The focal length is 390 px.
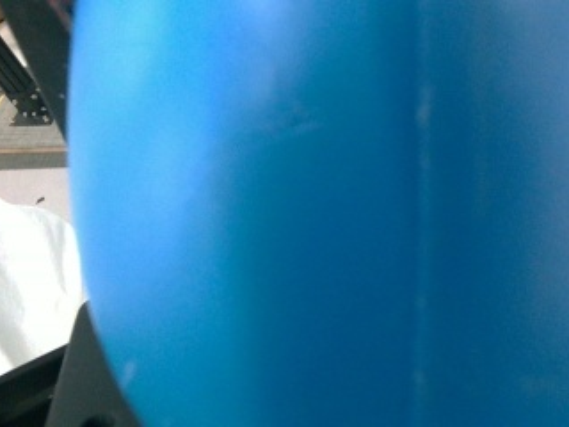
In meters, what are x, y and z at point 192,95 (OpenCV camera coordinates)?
(-0.011, -0.014, 0.046)

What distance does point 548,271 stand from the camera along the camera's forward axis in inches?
1.91

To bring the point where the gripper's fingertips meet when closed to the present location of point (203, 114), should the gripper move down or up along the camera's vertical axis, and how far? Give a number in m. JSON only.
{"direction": "up", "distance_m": 0.018}

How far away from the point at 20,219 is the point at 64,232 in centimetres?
4.4

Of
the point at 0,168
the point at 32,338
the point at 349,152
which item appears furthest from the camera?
the point at 0,168

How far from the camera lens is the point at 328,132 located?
1.81 inches

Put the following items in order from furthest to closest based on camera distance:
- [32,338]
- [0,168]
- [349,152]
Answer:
[0,168] → [32,338] → [349,152]

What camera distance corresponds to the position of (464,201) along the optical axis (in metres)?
0.047

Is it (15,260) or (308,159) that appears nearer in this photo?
(308,159)

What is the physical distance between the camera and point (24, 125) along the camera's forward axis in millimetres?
1510

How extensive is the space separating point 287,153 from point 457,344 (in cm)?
3.3

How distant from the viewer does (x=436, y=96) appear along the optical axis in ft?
0.147

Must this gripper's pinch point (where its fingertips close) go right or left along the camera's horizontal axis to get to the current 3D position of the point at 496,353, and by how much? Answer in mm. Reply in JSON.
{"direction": "right", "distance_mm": 21}

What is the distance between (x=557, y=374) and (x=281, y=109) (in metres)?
0.050

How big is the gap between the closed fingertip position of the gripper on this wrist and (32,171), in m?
1.548

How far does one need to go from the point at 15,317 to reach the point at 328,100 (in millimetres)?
386

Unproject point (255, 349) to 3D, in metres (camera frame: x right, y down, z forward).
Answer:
(-0.004, 0.018, 0.050)

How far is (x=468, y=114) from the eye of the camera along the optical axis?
4.5cm

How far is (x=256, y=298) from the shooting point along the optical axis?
49 millimetres

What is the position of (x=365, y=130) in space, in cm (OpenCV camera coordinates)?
(1.0, -1.0, 4.6)

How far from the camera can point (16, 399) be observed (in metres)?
0.067

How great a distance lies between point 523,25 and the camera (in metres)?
0.043

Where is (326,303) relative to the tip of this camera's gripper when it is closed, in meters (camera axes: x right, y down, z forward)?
(-0.002, 0.005, -0.064)

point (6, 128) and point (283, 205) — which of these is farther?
point (6, 128)
